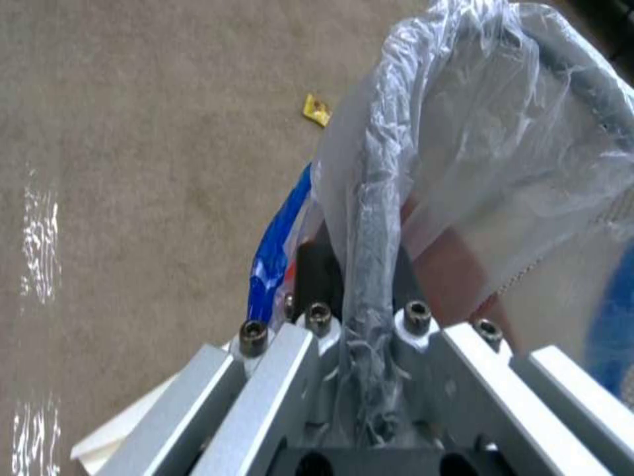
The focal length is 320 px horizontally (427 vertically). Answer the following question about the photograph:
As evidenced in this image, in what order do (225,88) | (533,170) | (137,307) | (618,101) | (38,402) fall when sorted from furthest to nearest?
(225,88)
(137,307)
(38,402)
(533,170)
(618,101)

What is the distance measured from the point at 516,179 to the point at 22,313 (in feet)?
1.77

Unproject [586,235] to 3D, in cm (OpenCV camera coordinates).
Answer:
(14.9, 0.0, 17.7)

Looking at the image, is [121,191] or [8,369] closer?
[8,369]

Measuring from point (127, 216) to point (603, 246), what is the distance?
55.7 centimetres

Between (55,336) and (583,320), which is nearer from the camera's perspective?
(583,320)

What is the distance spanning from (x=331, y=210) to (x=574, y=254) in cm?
15.7

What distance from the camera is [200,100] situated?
0.65 metres

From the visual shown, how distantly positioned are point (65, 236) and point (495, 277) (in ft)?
1.76

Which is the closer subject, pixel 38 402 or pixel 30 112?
pixel 38 402

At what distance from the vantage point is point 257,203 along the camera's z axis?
59.4 centimetres

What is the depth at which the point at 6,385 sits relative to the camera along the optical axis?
1.209 feet

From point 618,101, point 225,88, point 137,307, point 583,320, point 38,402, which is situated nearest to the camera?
point 618,101

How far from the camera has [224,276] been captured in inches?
20.33

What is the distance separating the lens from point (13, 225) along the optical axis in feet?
1.43

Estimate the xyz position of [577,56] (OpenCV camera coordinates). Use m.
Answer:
(0.107, -0.056, 0.132)

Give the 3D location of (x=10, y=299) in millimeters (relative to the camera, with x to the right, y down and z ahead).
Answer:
(-389, 59, 402)

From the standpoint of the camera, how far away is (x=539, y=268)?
191 millimetres

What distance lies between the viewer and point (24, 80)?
52.6cm

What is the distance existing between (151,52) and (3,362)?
481 millimetres

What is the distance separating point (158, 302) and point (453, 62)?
0.46 metres

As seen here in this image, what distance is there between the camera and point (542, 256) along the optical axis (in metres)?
0.19

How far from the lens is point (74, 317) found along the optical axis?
419 mm
